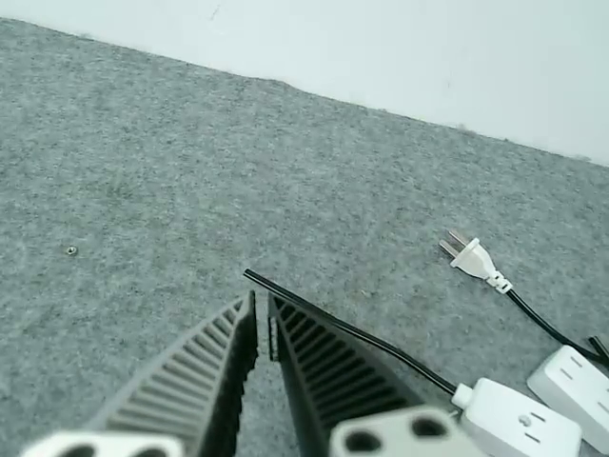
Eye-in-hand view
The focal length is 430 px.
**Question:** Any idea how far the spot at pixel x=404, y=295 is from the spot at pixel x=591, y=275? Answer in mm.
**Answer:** 152 millimetres.

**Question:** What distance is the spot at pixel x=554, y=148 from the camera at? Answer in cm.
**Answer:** 42.8 centimetres.

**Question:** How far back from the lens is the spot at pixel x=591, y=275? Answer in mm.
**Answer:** 315 millimetres.

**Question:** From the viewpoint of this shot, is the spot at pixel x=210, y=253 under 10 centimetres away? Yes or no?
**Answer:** No.

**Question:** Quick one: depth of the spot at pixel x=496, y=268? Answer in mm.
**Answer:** 303 millimetres.

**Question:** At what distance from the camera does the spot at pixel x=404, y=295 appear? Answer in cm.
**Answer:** 27.3 centimetres.

